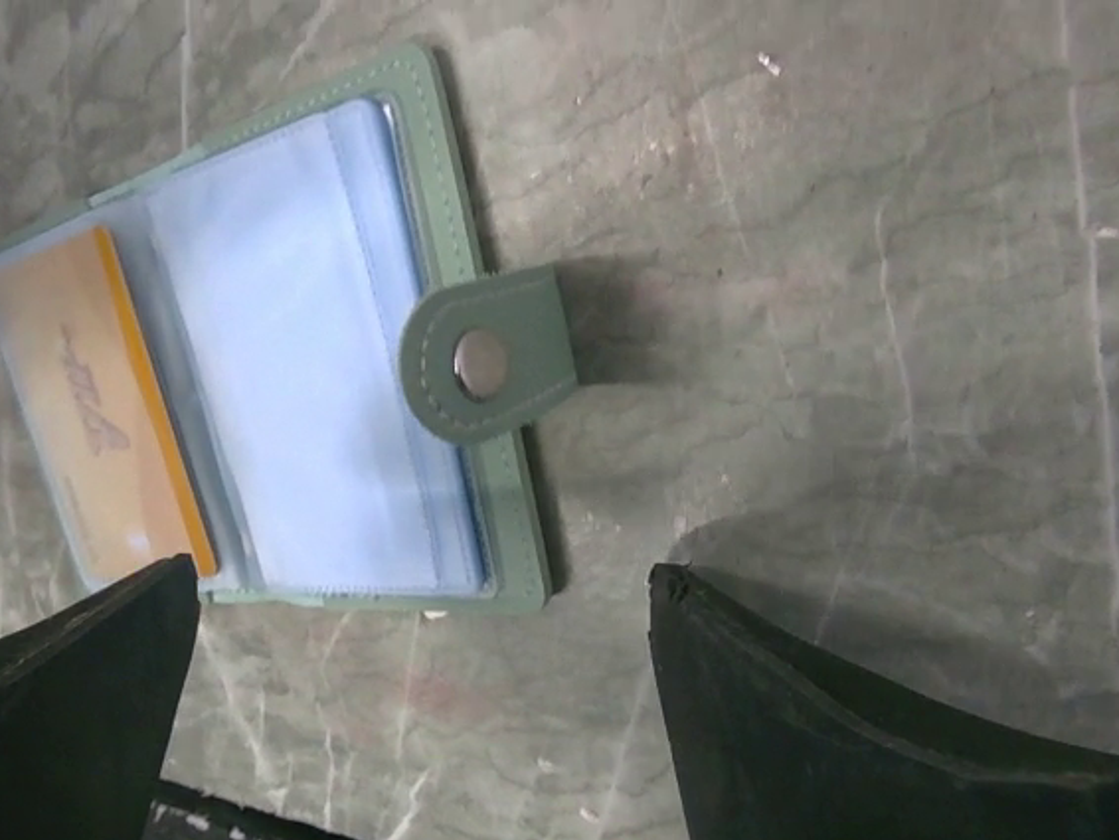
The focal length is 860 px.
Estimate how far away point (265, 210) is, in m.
0.168
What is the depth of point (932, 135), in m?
0.112
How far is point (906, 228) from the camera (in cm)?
11.6
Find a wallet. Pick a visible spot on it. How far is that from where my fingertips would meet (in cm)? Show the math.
Where the fingertips would meet: at (417, 578), depth: about 14.9 cm
Wallet: at (285, 374), depth: about 17.8 cm
Forward = object depth - fingertip depth = 17.8 - 14.9 = 2.9 cm
Right of the fingertips: about -2.8 cm
Down from the fingertips: about -3.8 cm
Total distance = sqrt(forward^2 + right^2 + down^2) = sqrt(2.9^2 + (-2.8)^2 + (-3.8)^2) = 5.5 cm
